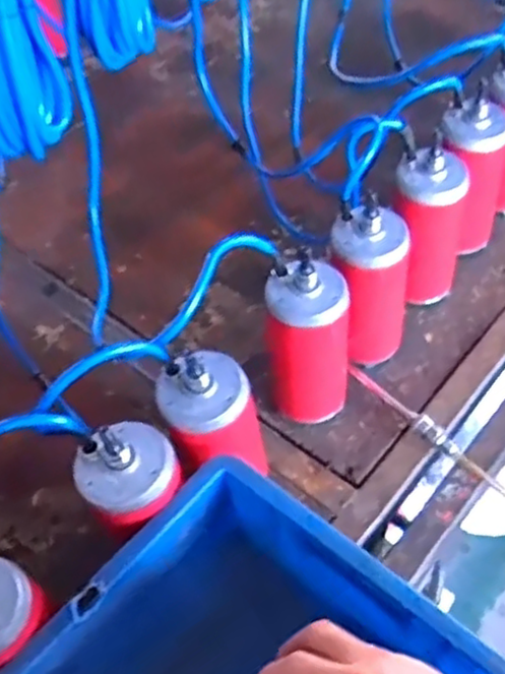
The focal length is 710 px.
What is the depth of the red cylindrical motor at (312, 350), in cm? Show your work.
Edge pixels: (306, 256), (306, 424)
Real size ≈ 16.4 cm
Size in pixels = 424 − 256 = 168 px
Depth = focal length × real size / size in pixels = 710 × 16.4 / 168 = 69.3 cm
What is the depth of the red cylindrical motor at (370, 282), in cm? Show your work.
Edge pixels: (368, 197), (368, 366)
Real size ≈ 17.5 cm
Size in pixels = 366 − 197 = 169 px
Depth = focal length × real size / size in pixels = 710 × 17.5 / 169 = 73.5 cm
